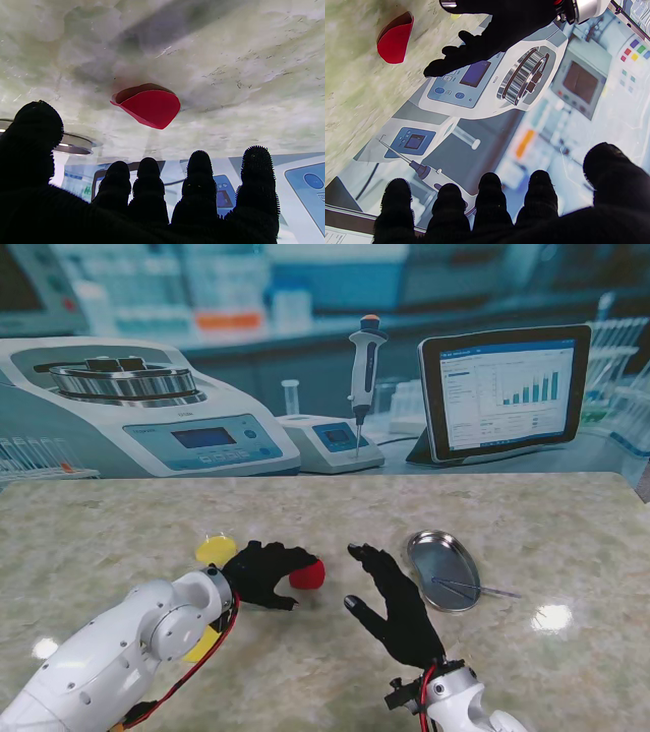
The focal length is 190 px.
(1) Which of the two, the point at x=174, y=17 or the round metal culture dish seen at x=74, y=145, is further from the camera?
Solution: round metal culture dish seen at x=74, y=145
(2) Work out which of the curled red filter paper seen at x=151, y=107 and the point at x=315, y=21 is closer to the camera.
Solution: point at x=315, y=21
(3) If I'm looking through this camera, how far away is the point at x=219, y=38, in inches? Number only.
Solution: 4.7
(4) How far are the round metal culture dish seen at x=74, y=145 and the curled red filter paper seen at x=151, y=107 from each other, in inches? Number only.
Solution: 9.0
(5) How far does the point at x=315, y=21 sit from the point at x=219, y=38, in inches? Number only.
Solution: 1.9
